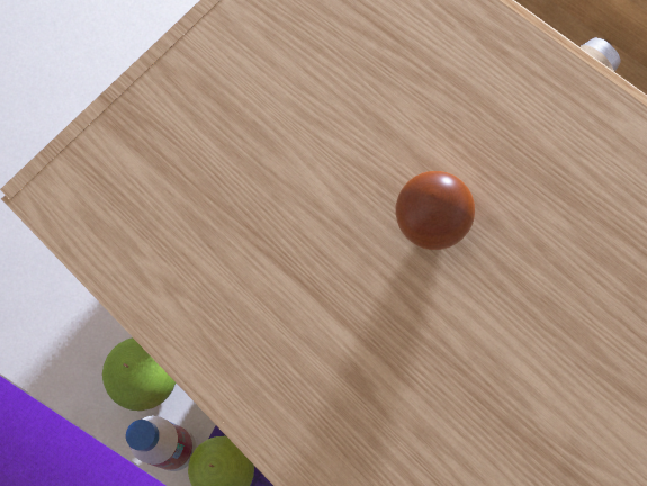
In this image, the depth of the point at <114, 462> is roughly 173.8 centimeters.
The distance from the camera to the bottle at <161, 443> comes out to 96.1 centimeters.
The image puts the ball at <434, 209> at a depth of 50.3 centimeters.
From the bottle at <161, 443> to the point at <63, 338> it is 22.4 centimeters.
In camera coordinates, the point at <158, 387> has a depth of 101.7 centimeters.
Between the point at <83, 451> and the point at <174, 243>, the one lying at greater depth is the point at <83, 451>.
The point at <222, 362> has a depth from the camera of 54.0 centimeters.
Between the point at <164, 163> and the point at <63, 338>, the lens is nearest to the point at <164, 163>.
